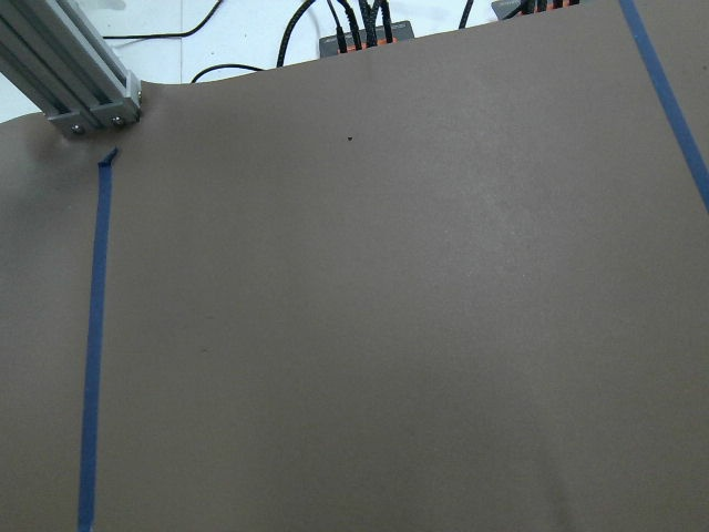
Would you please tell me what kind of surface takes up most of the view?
It is a flat, plain, brownish-grey surface.
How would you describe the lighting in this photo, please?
Dim and fairly even, brighter at the top
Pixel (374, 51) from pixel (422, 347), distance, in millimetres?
232
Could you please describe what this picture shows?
It shows a mostly empty brownish-grey surface with a strip of blue tape towards each side, a metal post at the top left, and black cables beyond the far edge.
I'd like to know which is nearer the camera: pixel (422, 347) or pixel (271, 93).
pixel (422, 347)
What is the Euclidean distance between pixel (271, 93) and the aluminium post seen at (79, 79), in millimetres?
132
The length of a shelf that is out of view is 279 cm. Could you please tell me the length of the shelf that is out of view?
The shelf is 279 cm long.
